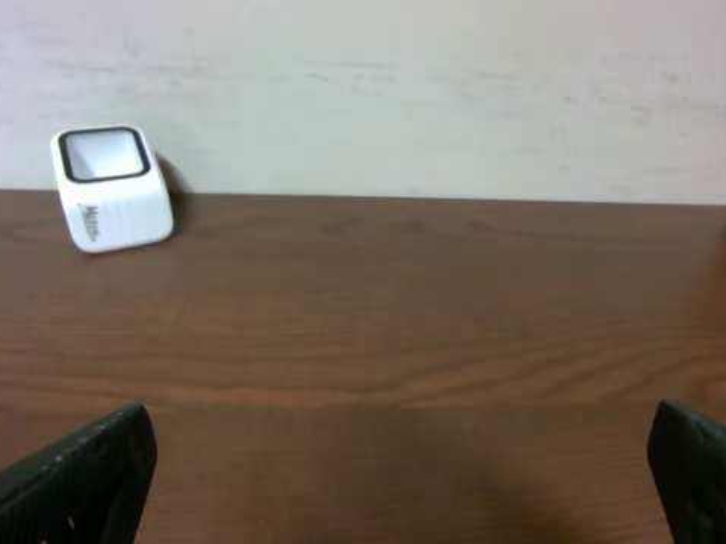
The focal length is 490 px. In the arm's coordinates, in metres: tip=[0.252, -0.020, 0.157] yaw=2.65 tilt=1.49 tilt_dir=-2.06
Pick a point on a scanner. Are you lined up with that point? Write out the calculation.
Scanner: pixel (112, 188)
Going straight down, the gripper lands: below the image
Error right in the image ≈ -0.258 m
Error up in the image ≈ 0.354 m
Image right, in the arm's axes = (cos(yaw), sin(yaw)) = (cos(2.65), sin(2.65)) = (-0.882, 0.472)
Image up, in the arm's axes = (-sin(yaw), cos(yaw)) = (-0.472, -0.882)
Move = error right × image right + error up × image up = -0.258 × (-0.882, 0.472) + 0.354 × (-0.472, -0.882) = (0.060, -0.434) m
Goal = tip + move = (0.252, -0.020) + (0.060, -0.434) = (0.312, -0.454) m
Length of the move = √(0.060² + (-0.434)²) = 0.438 m
Lined up (within 0.02 m)? 0.438 ≥ 0.02, so no
